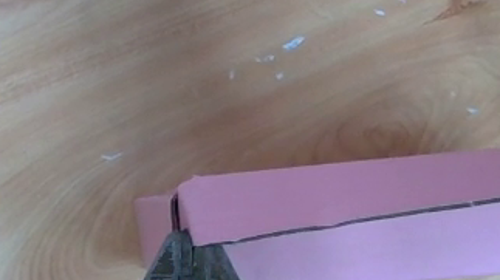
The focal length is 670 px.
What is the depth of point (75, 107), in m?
0.23
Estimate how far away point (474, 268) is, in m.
0.17
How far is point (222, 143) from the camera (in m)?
0.24
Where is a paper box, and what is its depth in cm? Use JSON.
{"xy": [330, 225], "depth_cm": 13.6}
